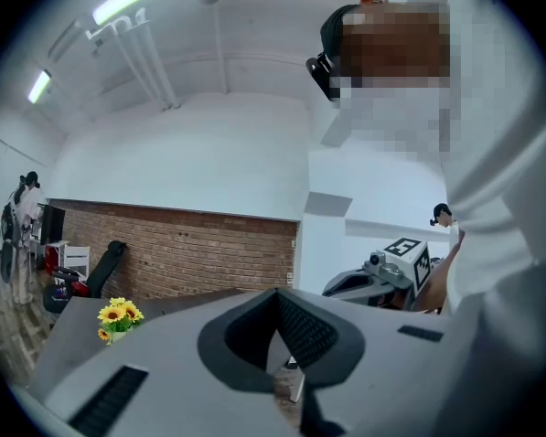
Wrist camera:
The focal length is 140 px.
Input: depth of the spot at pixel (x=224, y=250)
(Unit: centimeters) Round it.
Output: 123 centimeters
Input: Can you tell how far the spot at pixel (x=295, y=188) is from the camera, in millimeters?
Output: 1263 millimeters
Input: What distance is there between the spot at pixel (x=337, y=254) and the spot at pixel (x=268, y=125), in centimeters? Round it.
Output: 151 centimeters
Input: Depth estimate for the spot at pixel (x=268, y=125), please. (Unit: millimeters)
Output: 1379 millimeters
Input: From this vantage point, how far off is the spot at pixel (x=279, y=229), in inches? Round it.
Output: 52 inches
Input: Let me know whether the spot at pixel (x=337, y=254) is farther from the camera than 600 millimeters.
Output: yes
